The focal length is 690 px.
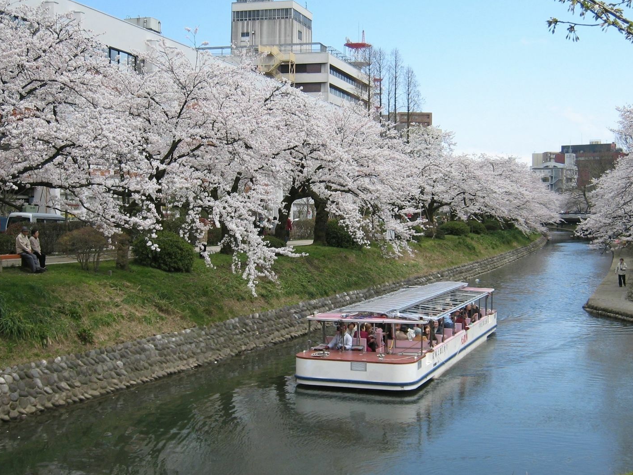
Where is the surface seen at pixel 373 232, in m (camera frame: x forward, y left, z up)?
(34.14, -2.81, 0.23)

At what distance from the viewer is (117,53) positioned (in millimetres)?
38309

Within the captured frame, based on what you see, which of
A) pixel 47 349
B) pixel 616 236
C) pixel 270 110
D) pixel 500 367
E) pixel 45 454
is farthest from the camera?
pixel 616 236

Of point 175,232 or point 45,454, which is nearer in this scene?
point 45,454

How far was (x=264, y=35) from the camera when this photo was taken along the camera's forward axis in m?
73.3

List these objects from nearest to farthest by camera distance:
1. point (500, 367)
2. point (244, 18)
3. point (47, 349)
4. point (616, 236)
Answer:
point (47, 349) < point (500, 367) < point (616, 236) < point (244, 18)

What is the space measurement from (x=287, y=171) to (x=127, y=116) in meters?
8.32

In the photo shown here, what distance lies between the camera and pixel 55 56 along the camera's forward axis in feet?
57.0

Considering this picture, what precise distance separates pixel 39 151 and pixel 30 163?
515 millimetres

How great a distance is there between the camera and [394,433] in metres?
15.4

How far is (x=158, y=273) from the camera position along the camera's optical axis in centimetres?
2325

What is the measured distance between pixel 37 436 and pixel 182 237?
11356 millimetres

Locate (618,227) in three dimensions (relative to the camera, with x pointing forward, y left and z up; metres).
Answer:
(38.60, -16.91, 0.54)

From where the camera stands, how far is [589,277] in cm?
4551

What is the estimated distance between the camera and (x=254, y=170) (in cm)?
2441

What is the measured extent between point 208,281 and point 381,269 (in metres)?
14.0

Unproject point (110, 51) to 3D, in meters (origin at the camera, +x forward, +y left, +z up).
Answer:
(37.59, 11.13, 10.06)

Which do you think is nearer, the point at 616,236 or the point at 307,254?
the point at 307,254

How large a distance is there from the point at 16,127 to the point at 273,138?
10175mm

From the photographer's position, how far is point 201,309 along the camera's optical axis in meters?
22.8

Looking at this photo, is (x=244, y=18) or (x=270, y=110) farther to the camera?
(x=244, y=18)

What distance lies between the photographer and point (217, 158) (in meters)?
24.7

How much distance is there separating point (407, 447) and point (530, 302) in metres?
22.1
